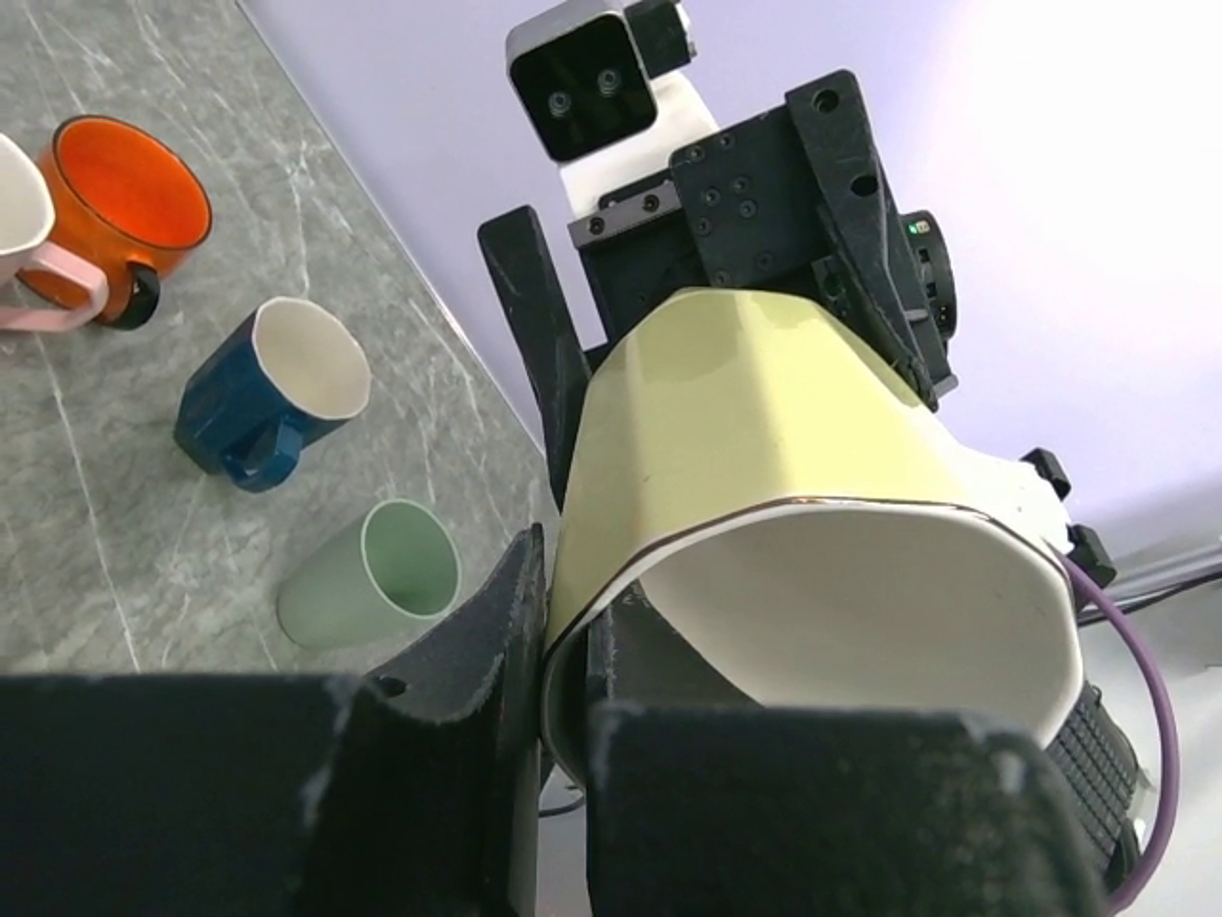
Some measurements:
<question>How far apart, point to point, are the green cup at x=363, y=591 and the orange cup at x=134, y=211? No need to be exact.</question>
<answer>roughly 29 cm</answer>
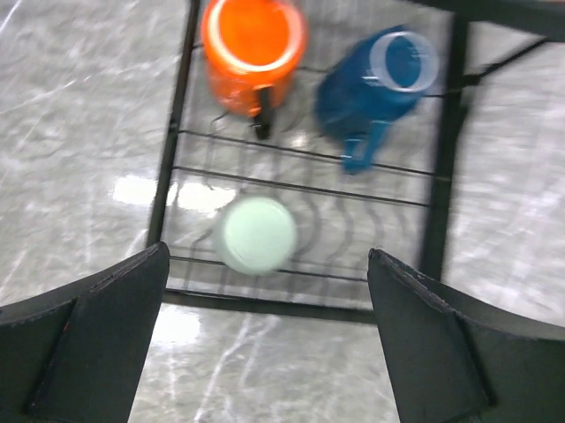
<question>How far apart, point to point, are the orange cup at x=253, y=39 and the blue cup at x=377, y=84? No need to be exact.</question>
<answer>roughly 10 cm</answer>
